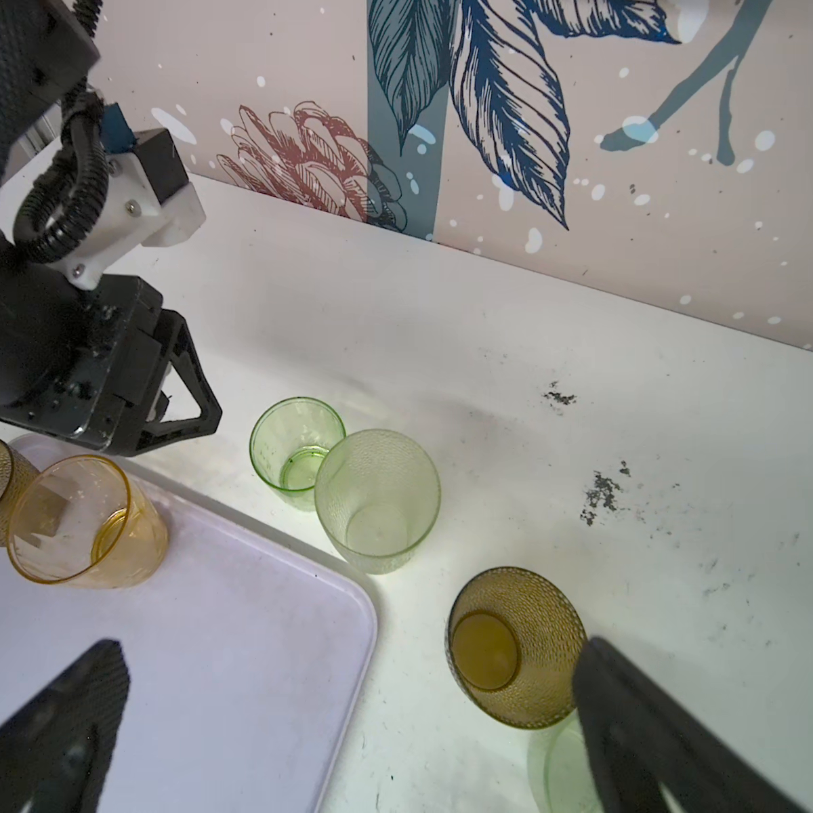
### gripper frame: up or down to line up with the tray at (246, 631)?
down

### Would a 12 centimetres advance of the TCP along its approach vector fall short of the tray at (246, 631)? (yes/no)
yes

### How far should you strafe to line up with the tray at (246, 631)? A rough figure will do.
left 8 centimetres

